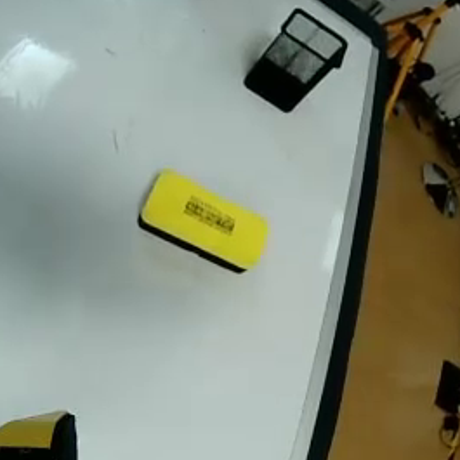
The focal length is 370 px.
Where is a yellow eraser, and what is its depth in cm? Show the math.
Position in the image: (183, 212)
Opposite edges: (150, 195), (261, 251)
Apparent size = sqrt((261 - 150)^2 + (251 - 195)^2) = 124 px
Real size: about 10.8 cm
Distance = focal length * real size / apparent size = 370 * 10.8 / 124 = 32.2 cm
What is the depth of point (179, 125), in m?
0.34
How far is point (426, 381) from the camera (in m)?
1.57
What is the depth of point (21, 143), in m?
0.25
